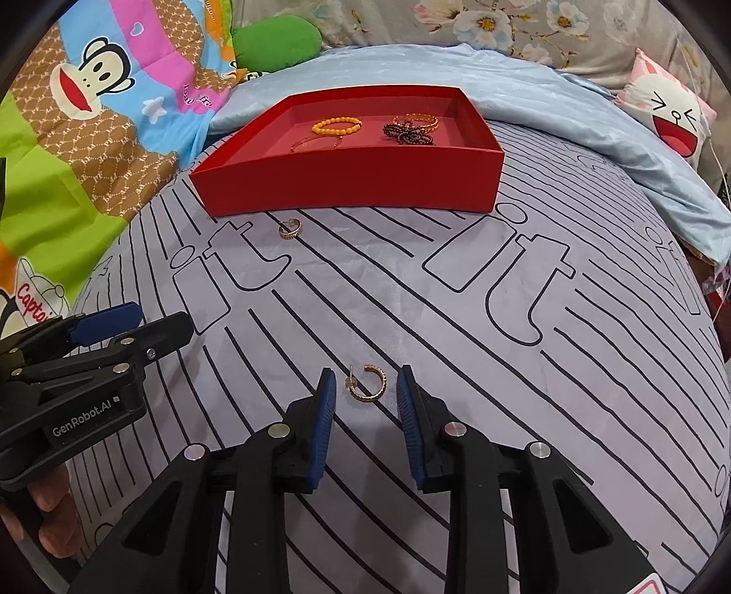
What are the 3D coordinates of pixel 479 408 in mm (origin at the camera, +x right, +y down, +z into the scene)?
(51, 45, 115)

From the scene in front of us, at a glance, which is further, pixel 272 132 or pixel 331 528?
pixel 272 132

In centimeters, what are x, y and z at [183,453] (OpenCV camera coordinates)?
(-5.3, 4.2, 6.1)

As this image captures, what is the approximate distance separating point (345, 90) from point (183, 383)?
1.267 ft

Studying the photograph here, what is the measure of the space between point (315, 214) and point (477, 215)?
119 mm

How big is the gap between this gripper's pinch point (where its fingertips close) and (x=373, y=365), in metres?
0.010

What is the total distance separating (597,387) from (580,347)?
2.5 centimetres

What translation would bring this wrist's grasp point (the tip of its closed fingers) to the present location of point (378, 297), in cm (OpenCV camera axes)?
(0.5, -4.2, 2.5)

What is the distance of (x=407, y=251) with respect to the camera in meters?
0.171

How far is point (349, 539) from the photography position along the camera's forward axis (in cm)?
8.8

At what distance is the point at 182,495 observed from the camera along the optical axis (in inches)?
1.85

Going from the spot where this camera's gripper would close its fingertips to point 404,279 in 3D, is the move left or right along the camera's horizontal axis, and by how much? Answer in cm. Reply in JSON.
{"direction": "right", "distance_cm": 2.0}

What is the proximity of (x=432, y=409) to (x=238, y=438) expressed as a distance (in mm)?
94

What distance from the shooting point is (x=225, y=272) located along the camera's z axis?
18.1cm

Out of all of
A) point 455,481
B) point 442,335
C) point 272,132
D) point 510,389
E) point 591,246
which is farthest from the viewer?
point 272,132

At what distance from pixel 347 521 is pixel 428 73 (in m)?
0.628

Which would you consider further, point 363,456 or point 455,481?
point 363,456

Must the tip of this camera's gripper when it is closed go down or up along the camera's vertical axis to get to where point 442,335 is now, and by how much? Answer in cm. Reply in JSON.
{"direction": "up", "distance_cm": 2.3}

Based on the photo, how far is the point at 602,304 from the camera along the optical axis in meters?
0.133

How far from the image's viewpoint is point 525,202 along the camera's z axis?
0.628ft

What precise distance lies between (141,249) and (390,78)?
0.456 meters

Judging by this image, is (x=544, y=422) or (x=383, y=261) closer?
(x=544, y=422)

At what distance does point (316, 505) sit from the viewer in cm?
9.8

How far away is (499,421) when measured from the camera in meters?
0.110

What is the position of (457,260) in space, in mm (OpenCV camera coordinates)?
(54, -29, 164)

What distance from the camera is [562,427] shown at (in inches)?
3.98

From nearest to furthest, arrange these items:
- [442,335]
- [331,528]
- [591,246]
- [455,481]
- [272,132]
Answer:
1. [455,481]
2. [331,528]
3. [442,335]
4. [591,246]
5. [272,132]
